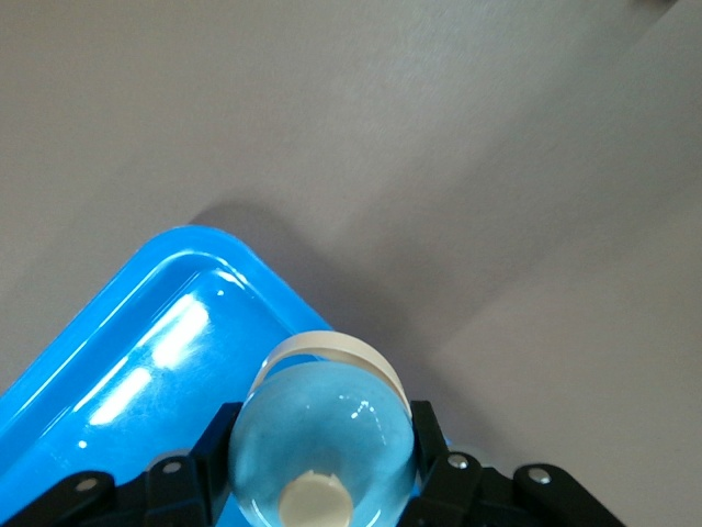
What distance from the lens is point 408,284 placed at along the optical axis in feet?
0.769

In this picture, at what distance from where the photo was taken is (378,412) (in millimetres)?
122

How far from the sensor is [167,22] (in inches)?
8.34

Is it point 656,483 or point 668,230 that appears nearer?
point 668,230

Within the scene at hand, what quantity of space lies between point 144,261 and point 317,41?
13.8 cm

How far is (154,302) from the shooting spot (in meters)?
0.219

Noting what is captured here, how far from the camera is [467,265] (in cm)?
23.2

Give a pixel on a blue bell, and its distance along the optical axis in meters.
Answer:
[320,440], 0.116 meters

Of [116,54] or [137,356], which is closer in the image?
[116,54]

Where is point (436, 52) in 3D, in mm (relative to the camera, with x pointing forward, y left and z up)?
(214, -42, 108)

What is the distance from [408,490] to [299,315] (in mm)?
100

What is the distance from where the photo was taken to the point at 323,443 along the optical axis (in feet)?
0.379

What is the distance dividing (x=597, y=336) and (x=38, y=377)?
29.3 centimetres

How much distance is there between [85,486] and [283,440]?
0.048m

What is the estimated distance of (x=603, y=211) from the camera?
0.746 ft

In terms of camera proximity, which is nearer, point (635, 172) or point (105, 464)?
point (635, 172)

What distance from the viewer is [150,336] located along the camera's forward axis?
23.4 cm

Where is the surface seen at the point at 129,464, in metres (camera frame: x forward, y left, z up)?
(0.246, 0.131, -0.117)
